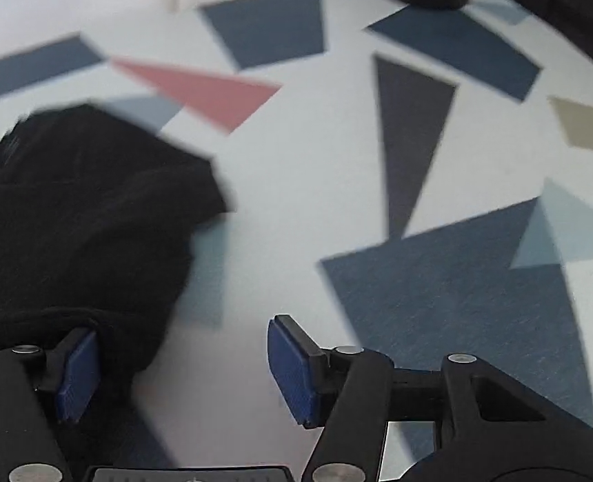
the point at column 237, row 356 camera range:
18.4 centimetres.
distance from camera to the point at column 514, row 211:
22.9 centimetres.
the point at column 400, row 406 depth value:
9.3 centimetres.
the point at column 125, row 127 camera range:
25.9 centimetres.
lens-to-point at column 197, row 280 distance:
20.0 centimetres.
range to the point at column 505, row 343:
18.6 centimetres.
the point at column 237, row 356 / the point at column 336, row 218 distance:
7.8 centimetres.
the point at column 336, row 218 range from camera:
22.9 centimetres.
